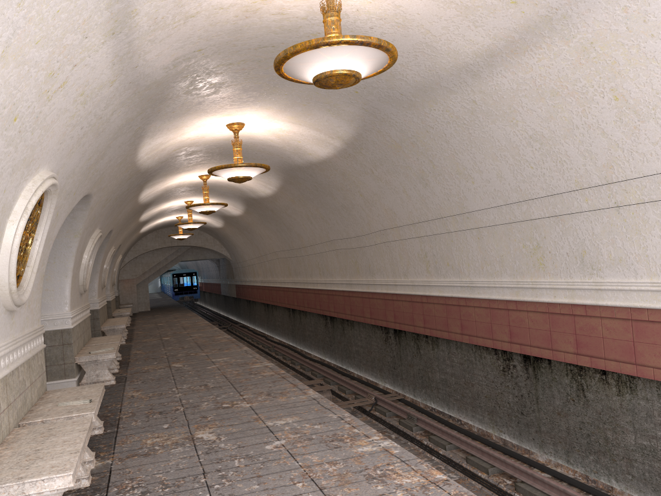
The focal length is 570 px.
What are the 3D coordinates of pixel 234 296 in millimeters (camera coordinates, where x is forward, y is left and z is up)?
(29687, 4971, -2494)

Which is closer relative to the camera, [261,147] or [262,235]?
[261,147]

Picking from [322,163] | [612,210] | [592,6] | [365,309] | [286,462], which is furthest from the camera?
[365,309]

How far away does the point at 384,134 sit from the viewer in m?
8.17

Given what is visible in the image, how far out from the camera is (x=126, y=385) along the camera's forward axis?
9.01 m

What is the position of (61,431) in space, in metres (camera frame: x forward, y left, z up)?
(4.50, 2.12, -1.44)

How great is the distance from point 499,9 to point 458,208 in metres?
3.52

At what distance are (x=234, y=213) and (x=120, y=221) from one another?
19.3 feet

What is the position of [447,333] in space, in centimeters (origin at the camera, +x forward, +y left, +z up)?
(900, -184, -135)

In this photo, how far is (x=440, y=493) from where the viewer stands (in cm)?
395

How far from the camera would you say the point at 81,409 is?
17.2 ft

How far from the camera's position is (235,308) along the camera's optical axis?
3022cm

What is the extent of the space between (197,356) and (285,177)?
13.9ft

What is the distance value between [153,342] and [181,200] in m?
5.15

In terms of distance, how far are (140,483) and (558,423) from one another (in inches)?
189

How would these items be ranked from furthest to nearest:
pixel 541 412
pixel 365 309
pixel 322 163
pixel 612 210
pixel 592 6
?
pixel 365 309
pixel 322 163
pixel 541 412
pixel 612 210
pixel 592 6

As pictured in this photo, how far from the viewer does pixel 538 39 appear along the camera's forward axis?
16.3ft

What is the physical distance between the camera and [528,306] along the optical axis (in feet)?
23.1

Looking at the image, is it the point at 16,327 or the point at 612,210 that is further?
the point at 612,210

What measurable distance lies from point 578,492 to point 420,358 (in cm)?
425

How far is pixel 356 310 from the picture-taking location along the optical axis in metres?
12.8

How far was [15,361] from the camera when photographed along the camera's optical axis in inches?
196

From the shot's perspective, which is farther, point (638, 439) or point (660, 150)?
point (638, 439)
